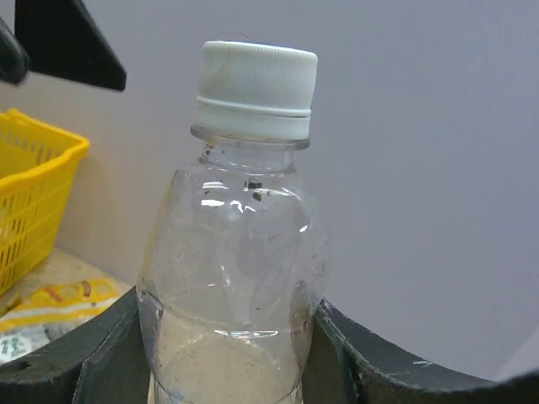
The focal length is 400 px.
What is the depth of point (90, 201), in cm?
76.4
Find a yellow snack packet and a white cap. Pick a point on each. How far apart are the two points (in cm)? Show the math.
Yellow snack packet: pixel (27, 324), depth ~ 56.8 cm
White cap: pixel (256, 87), depth ~ 9.6 cm
Difference across the image ~ 33.1 cm
Depth difference = 56.8 - 9.6 = 47.2 cm
Total distance = sqrt(difference across the image**2 + depth difference**2) = sqrt(33.1**2 + 47.2**2) = 57.6 cm
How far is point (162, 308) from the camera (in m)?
0.110
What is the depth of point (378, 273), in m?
0.628
